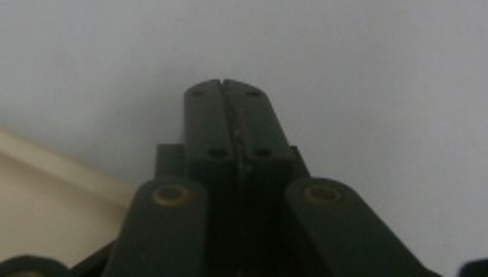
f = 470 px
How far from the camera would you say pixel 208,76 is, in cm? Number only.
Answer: 11.4
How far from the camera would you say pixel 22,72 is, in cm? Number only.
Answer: 10.3
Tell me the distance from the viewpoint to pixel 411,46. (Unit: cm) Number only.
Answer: 14.2
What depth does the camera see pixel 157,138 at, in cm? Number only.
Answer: 10.1
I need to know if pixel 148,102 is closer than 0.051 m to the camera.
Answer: Nope
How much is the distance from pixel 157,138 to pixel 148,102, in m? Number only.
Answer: 0.011
